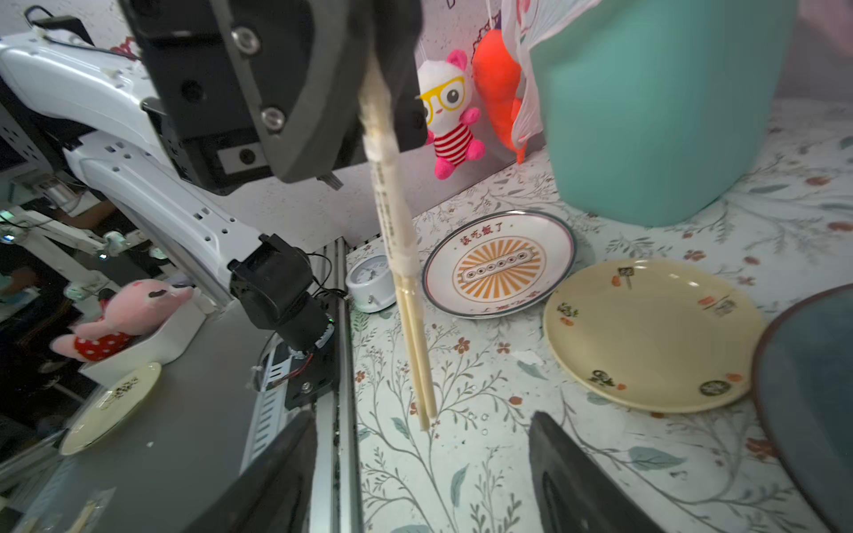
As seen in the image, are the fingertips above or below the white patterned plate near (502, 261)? below
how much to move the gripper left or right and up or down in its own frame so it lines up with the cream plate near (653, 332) right by 0.198 m and down by 0.079 m
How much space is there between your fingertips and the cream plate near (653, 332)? 0.258 m
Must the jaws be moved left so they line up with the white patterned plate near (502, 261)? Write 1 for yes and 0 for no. 0
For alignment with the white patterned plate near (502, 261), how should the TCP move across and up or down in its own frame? right by 0.104 m and down by 0.094 m
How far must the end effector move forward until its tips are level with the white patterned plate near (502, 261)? 0.301 m
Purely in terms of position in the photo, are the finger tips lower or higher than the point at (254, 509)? higher
